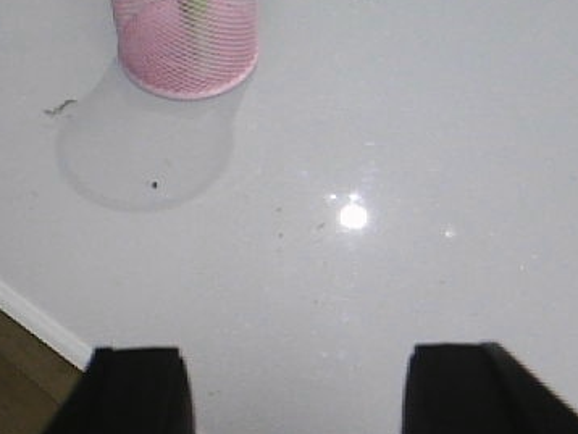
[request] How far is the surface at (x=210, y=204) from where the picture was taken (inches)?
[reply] 15.8 in
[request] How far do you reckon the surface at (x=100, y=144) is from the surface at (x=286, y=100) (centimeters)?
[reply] 10.4 cm
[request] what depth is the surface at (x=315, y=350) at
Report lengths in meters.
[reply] 0.361 m
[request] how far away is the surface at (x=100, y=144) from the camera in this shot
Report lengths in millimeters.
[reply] 419 mm
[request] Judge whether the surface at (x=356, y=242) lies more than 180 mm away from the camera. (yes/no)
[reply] yes
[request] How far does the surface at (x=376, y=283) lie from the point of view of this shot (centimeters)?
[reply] 38.2 cm
